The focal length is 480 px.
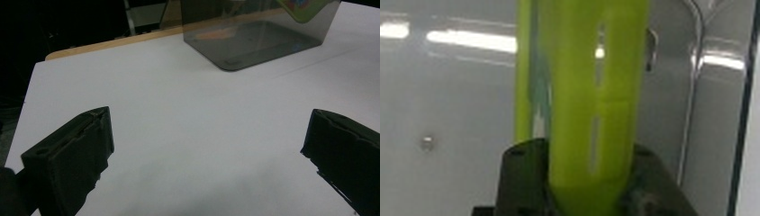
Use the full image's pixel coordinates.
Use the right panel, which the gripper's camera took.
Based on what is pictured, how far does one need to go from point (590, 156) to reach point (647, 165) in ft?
0.056

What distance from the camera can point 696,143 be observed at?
0.204 metres

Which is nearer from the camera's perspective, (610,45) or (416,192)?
(610,45)

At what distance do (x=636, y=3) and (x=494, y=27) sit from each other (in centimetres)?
15.6

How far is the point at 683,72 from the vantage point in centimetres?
21.2

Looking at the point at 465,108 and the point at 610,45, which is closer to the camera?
the point at 610,45

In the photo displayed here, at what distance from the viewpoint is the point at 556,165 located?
84 millimetres

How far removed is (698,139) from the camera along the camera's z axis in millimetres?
203

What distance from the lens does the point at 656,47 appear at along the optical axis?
0.215 metres

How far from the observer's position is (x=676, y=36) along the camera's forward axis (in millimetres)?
215

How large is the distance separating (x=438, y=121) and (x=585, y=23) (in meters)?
0.157

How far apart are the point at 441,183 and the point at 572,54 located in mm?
154

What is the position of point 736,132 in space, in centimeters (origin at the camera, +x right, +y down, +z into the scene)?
(3.7, 0.6, 11.1)

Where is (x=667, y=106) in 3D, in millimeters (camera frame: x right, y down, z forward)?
(41, 0, 210)

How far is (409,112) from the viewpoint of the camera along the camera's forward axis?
22.3cm

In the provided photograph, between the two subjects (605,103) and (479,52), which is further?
(479,52)

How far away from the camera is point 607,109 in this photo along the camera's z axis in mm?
81

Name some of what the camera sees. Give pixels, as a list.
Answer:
- clear smoky-grey rectangular plastic bin (394,112)
